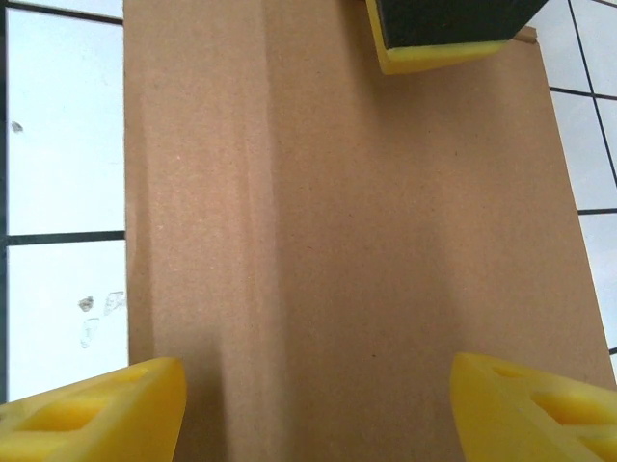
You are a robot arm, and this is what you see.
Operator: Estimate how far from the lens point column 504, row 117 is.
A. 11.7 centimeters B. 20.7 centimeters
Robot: B
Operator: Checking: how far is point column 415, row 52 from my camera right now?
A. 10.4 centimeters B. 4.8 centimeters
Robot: A
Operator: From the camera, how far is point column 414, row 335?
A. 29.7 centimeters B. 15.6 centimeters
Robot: B
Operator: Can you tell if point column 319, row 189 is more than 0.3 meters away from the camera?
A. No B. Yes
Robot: A
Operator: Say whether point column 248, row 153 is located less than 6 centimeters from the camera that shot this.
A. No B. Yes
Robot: A
